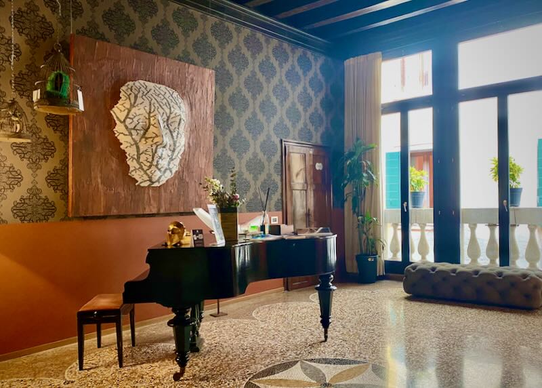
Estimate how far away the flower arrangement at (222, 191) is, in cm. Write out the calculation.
Edge pixels: (230, 170), (241, 203)
Actual size: about 25.7 cm
Apparent size = sqrt((241 - 230)^2 + (203 - 170)^2) = 35 px
Focal length: about 430 px
Depth = focal length * actual size / apparent size = 430 * 25.7 / 35 = 315.7 cm
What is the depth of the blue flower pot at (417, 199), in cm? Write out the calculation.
Edge pixels: (417, 191), (417, 208)
Actual size: about 25.5 cm
Apparent size = 208 - 191 = 17 px
Depth = focal length * actual size / apparent size = 430 * 25.5 / 17 = 645.0 cm
